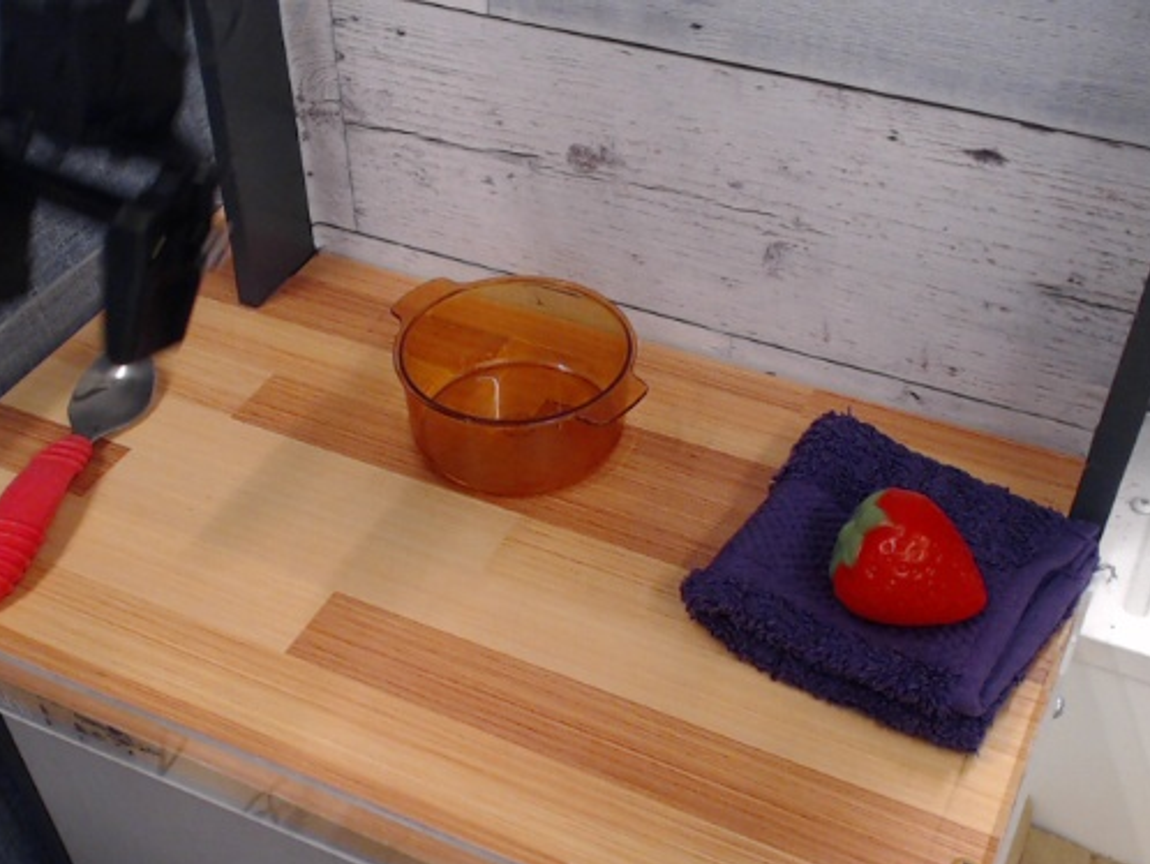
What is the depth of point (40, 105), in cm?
36.8
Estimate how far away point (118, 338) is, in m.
0.389
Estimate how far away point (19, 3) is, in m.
0.357
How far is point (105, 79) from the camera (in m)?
0.369
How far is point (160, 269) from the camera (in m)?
0.379
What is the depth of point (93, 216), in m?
0.385
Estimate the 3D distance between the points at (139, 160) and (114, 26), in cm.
3.5
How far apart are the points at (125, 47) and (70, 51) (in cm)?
1.9
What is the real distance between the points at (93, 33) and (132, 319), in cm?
7.3
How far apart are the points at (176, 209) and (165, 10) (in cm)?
5.5
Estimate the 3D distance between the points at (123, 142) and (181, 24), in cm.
4.3
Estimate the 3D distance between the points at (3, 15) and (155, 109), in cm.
4.6
